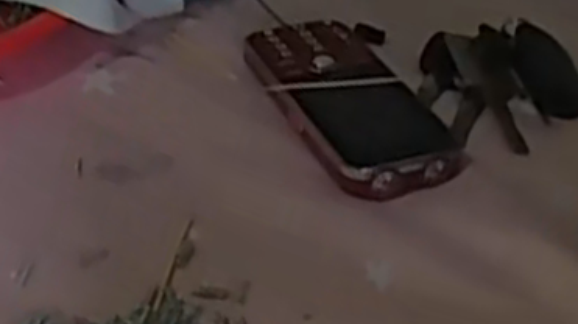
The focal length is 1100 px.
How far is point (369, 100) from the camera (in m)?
0.467
